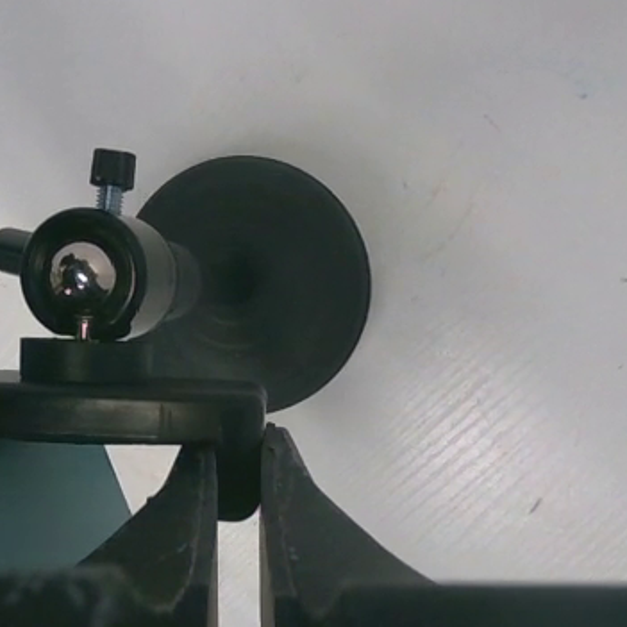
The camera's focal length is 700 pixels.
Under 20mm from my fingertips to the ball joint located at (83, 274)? No
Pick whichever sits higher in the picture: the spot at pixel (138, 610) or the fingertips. The fingertips
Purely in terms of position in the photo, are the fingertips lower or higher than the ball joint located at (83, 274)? Lower
